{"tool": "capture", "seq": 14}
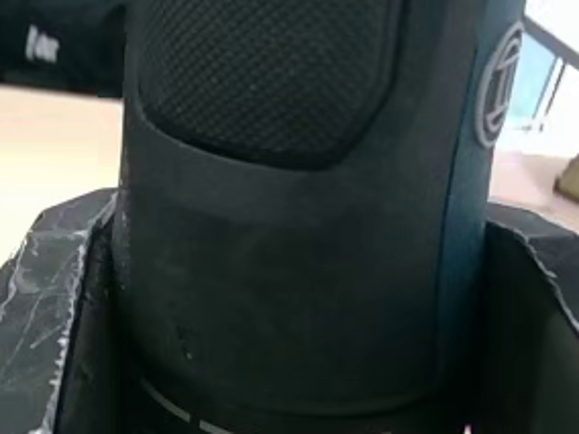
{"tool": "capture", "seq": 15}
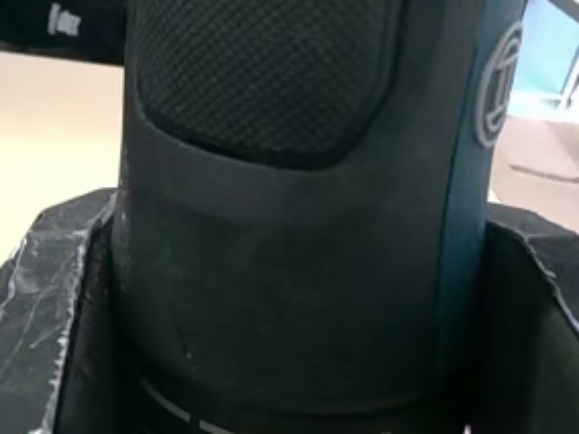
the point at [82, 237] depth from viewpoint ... 0.07 metres.
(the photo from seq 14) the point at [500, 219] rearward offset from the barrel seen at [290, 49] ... 0.02 metres.
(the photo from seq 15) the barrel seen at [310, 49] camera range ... 0.06 metres.
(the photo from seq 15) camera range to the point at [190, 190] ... 0.07 metres.
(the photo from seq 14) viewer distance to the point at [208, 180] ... 0.07 metres.
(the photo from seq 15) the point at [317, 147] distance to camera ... 0.06 metres.
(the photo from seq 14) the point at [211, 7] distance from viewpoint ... 0.06 metres.
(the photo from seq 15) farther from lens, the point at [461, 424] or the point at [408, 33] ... The point at [461, 424].
